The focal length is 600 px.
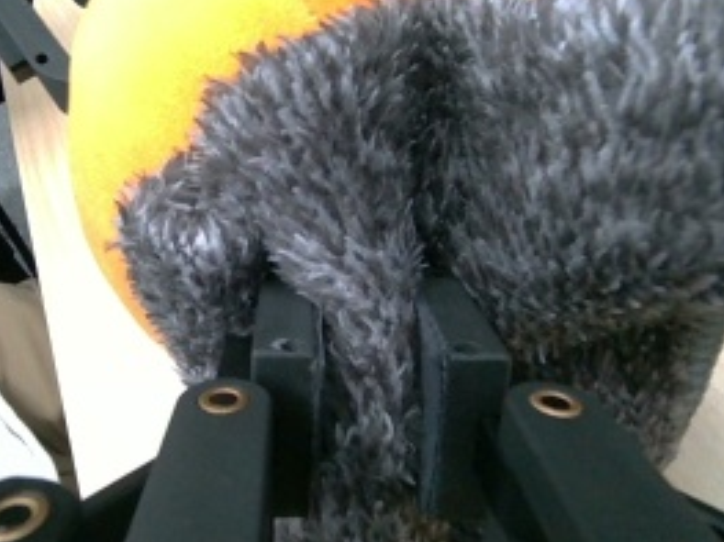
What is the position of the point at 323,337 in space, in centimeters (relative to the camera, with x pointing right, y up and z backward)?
(-0.5, -0.9, -8.3)

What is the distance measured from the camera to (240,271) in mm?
83

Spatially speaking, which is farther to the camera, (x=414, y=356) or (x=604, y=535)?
(x=414, y=356)

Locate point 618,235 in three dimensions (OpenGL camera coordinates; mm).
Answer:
(33, 5, -82)

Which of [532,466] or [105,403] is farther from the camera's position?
[105,403]

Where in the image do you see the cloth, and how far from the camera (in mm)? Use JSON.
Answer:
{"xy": [562, 166], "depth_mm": 81}

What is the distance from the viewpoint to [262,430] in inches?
2.44

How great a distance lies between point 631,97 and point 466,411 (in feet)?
0.143

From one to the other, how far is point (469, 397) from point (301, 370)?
0.067 feet

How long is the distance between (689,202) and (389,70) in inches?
1.62

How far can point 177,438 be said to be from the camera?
0.198ft

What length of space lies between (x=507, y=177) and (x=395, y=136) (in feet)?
0.055

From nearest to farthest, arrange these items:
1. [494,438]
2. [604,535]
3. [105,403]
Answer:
[604,535] < [494,438] < [105,403]

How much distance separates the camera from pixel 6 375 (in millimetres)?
327

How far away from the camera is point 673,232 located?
80mm

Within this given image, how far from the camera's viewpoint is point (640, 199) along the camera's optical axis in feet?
0.263

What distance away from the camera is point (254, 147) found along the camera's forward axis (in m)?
0.079

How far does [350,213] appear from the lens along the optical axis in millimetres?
81
